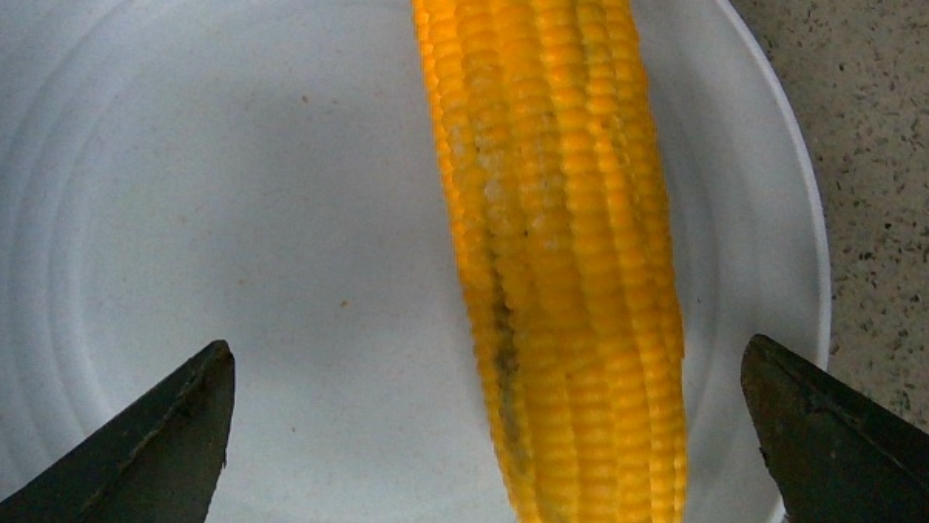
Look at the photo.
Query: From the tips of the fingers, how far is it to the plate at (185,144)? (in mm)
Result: approx. 106 mm
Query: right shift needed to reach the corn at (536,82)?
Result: yes
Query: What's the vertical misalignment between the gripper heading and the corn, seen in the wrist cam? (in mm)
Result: up: 32 mm
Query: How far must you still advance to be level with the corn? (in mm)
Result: approx. 43 mm
